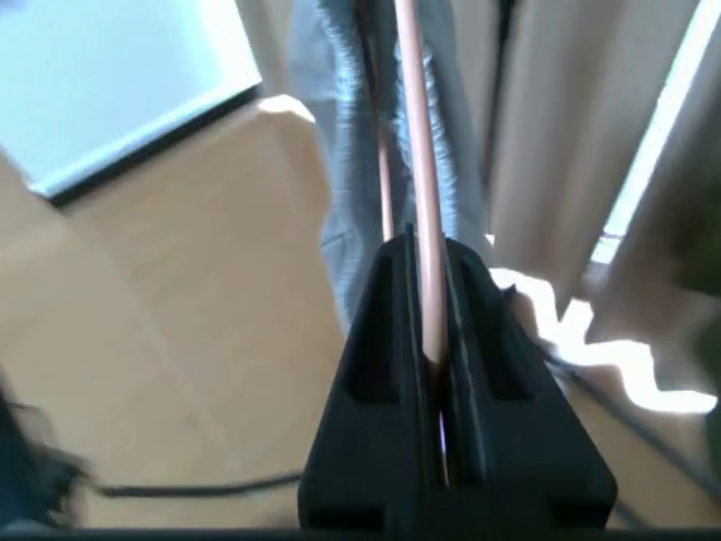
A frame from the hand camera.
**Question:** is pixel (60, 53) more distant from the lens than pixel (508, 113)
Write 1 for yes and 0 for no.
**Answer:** 1

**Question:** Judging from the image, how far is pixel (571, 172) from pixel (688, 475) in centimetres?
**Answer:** 63.1 centimeters

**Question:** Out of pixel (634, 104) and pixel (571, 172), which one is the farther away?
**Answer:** pixel (571, 172)

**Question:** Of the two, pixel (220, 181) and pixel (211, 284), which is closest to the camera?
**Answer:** pixel (211, 284)

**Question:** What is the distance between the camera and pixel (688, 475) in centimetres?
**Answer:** 88.4 centimeters

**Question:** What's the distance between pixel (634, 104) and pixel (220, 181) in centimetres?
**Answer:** 125.6 centimeters

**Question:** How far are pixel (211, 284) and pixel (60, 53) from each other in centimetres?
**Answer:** 79.4 centimeters

